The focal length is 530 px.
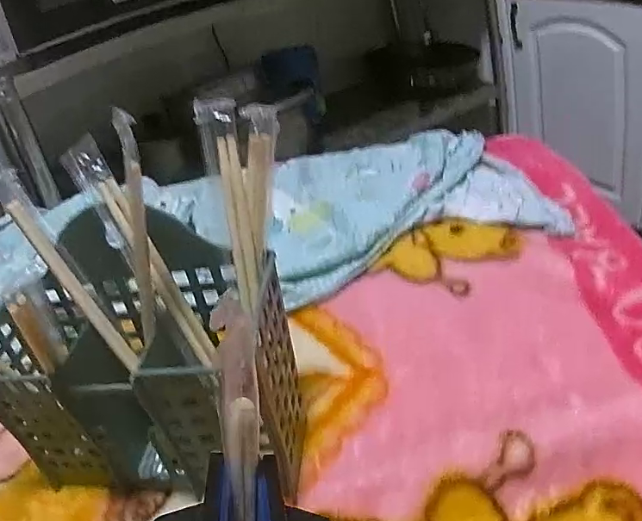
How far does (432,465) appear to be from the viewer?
0.276m

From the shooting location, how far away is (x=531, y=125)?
1.371 meters

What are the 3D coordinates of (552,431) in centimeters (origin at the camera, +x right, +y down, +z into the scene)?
(13.6, 9.1, 27.2)

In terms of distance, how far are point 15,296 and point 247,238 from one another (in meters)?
0.115

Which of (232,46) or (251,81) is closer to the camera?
(251,81)

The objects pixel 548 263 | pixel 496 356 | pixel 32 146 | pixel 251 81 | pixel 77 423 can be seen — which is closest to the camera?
pixel 77 423

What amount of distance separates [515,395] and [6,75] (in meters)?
0.718

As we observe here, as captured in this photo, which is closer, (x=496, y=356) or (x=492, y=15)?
(x=496, y=356)

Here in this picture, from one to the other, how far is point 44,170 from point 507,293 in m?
0.643

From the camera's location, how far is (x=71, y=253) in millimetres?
280

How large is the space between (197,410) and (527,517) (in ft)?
0.600

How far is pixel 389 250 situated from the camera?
0.473 m

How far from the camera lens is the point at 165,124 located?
104.7cm

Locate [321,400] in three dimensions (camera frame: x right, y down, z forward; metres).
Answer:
(0.001, 0.090, 0.336)

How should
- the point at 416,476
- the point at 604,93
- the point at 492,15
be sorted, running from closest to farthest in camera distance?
the point at 416,476
the point at 604,93
the point at 492,15

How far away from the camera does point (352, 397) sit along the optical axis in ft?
1.094

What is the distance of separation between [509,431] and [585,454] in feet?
0.160

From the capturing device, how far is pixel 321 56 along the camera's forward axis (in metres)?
1.394

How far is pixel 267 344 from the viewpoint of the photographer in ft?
0.806

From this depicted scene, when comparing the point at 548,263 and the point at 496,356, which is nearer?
the point at 496,356

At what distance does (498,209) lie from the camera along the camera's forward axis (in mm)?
493

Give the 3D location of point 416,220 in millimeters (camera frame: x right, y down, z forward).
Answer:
(91, -39, 496)

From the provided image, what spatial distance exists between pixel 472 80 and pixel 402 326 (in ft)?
3.636
